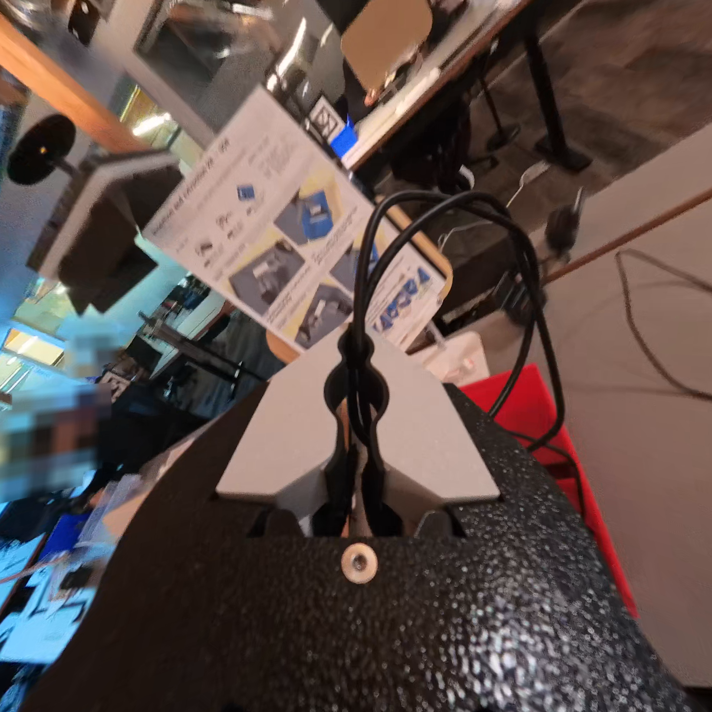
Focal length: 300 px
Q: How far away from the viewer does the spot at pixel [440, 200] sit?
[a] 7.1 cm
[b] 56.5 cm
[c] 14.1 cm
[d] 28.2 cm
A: [c]
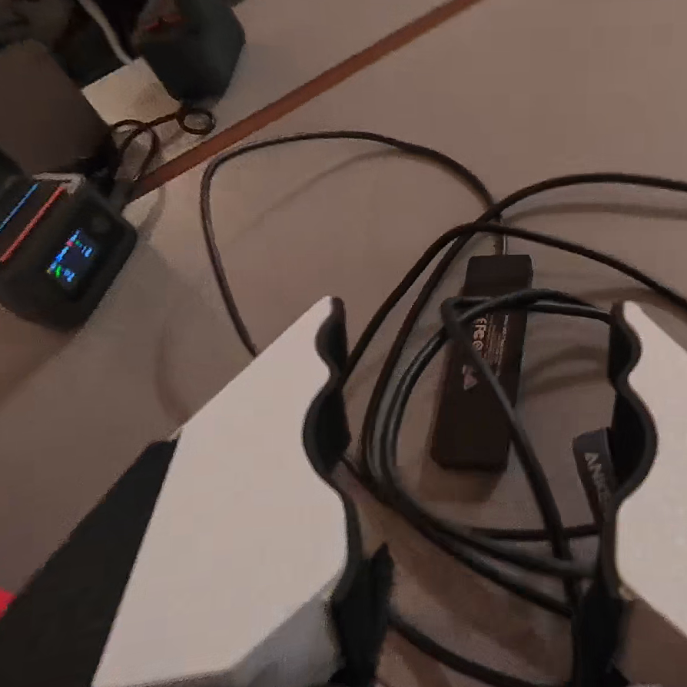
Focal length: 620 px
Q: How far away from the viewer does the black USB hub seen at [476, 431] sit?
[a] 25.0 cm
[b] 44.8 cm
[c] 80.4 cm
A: [a]
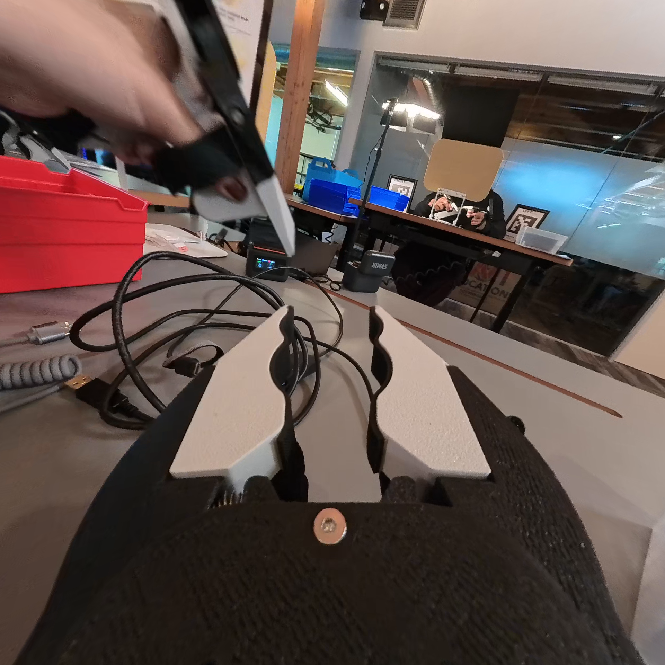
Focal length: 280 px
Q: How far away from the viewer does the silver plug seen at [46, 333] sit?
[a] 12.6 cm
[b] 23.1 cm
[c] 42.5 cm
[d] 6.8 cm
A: [b]
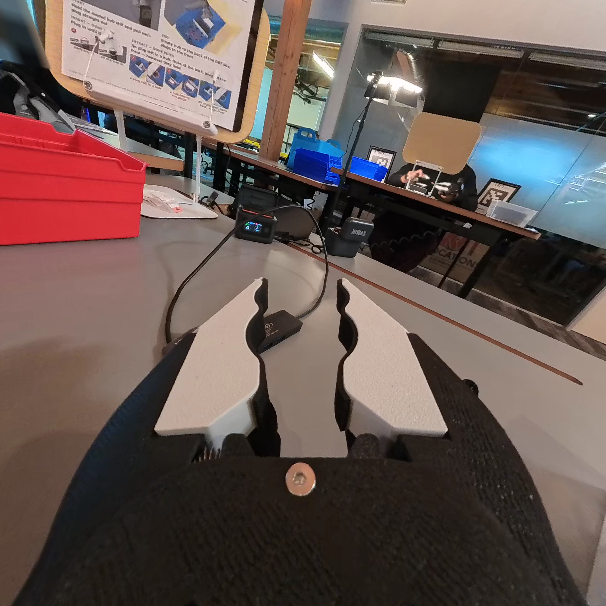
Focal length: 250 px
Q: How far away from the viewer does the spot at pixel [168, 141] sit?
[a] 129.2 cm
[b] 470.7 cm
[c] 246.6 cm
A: [c]
